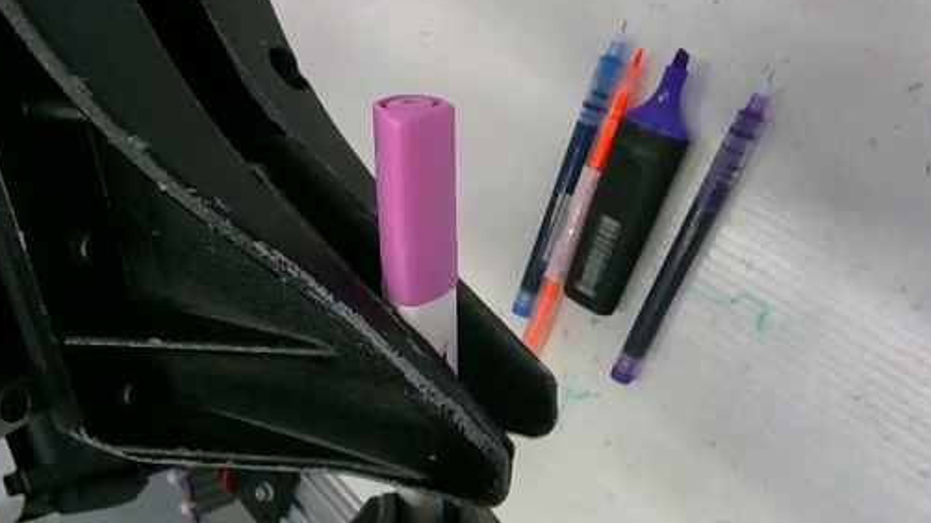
Operator: What's the pink cap's width? Use centimetres.
Robot: Approx. 1.2 centimetres.
Operator: Estimate the distance from the camera to the orange pen. Use centimetres.
Robot: Approx. 30.9 centimetres.
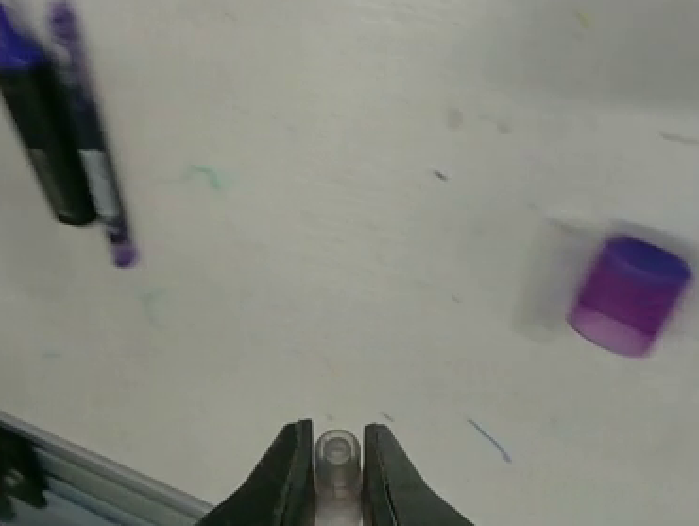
Operator: What's the purple pen cap located at (635,284)'s width? Use centimetres.
Robot: Approx. 2.6 centimetres.
Operator: Estimate the distance from the camera to the blue pen located at (63,23). Use centimetres.
Robot: Approx. 26.6 centimetres.
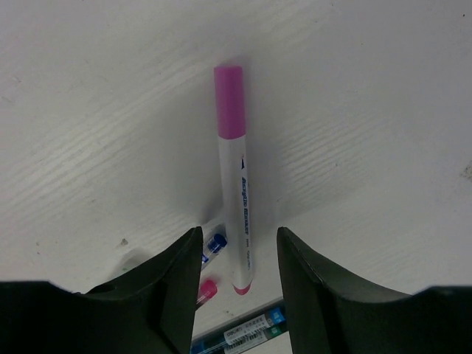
Operator: What's the white pen's width? Use centimetres.
Robot: Approx. 1.2 centimetres.
Operator: Estimate the distance from the camera to the white pen. Use centimetres.
Robot: Approx. 12.0 centimetres.
